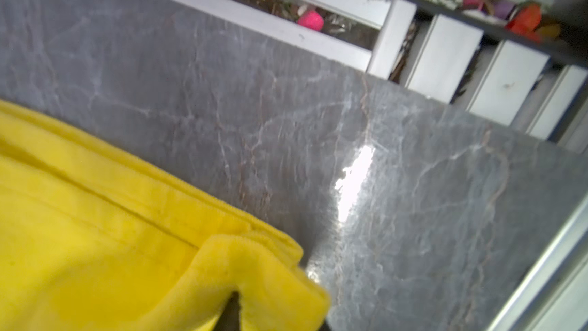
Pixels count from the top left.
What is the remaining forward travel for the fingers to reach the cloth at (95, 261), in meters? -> Roughly 0.014 meters
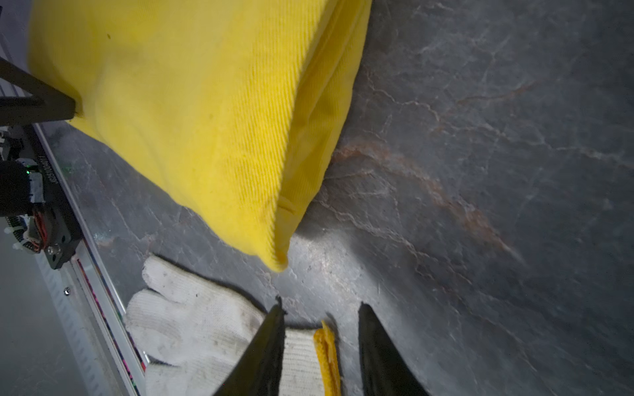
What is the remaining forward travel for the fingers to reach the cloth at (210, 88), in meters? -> Roughly 0.048 meters
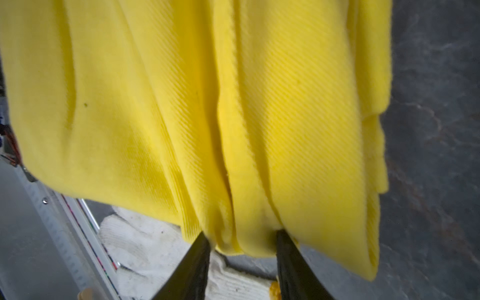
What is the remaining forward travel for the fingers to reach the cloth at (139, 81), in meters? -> Roughly 0.017 meters
